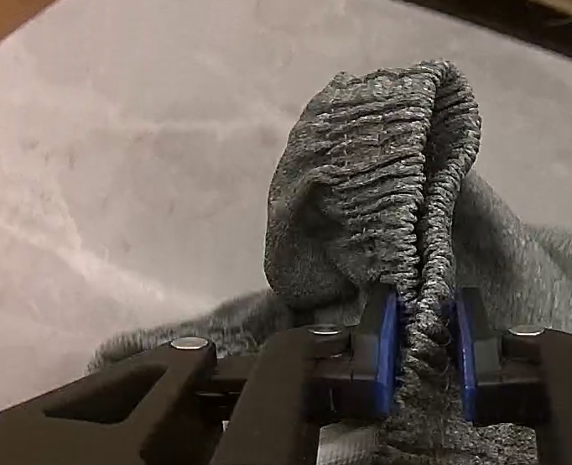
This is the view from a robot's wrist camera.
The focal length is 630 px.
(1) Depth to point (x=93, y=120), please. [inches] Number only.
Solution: 12.8
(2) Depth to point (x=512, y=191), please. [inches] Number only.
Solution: 13.2
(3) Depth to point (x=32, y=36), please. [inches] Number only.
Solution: 14.7
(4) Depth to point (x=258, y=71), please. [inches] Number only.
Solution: 14.9
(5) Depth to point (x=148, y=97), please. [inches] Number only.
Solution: 13.6
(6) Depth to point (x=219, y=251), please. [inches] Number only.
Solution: 10.9
